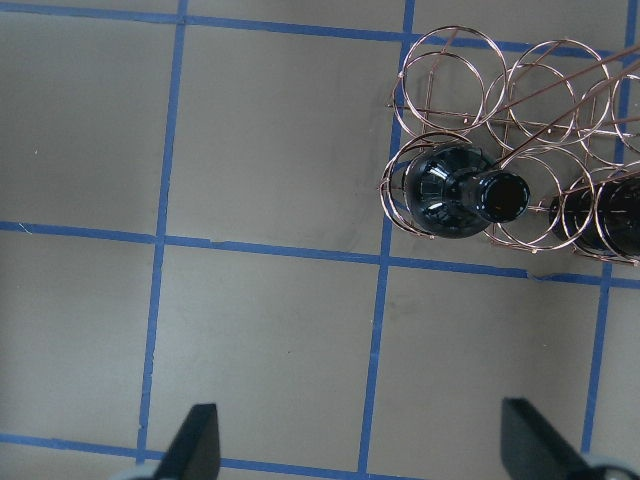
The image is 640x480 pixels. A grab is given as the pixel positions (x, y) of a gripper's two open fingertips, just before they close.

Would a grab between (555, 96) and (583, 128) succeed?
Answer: No

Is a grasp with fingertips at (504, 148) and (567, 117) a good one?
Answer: Yes

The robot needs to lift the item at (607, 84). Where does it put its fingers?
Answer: [[544, 104], [618, 114]]

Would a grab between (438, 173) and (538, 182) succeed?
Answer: Yes

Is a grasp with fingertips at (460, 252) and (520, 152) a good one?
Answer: Yes

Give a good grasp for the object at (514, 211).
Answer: [[467, 251], [491, 143]]

